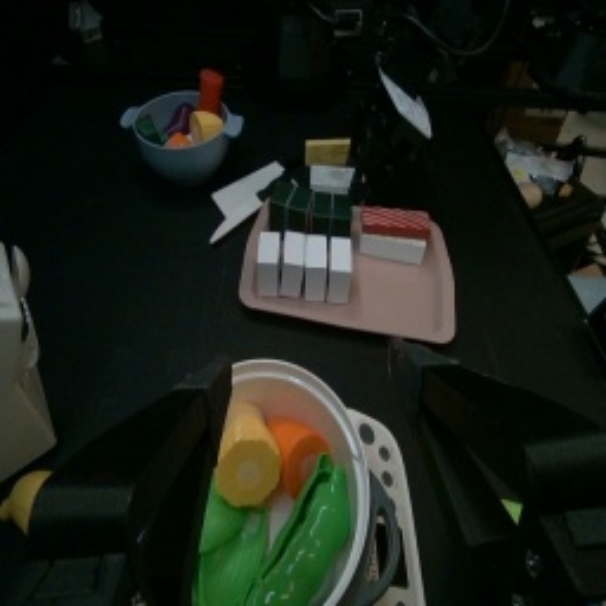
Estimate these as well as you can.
Q: Of pixel 424,500 and pixel 280,211, which is a longer way from the camera? Reply in plain English.
A: Pixel 280,211 is farther.
Q: I'd like to know the distance between pixel 550,292 and pixel 98,263. Reply in plain English.
A: Just about 54.8 centimetres.
Q: Say the depth of pixel 98,263. Reply in plain English.
A: Roughly 44.2 centimetres.
Q: Of pixel 500,50 and pixel 394,105, which has the smaller depth? Reply in plain English.
A: Pixel 394,105, I think.
Q: Say the depth of pixel 550,292. Reply in plain English.
A: Looks like 44.9 centimetres.
Q: How far is it from pixel 280,211 over to pixel 424,500? Reply in plain English.
A: Estimated: 26.8 centimetres.
Q: Report the depth value at pixel 223,266. Reply in plain English.
A: The depth is 44.7 centimetres.
Q: distance from pixel 394,105 to pixel 223,266? Reply in plain English.
A: About 23.5 centimetres apart.
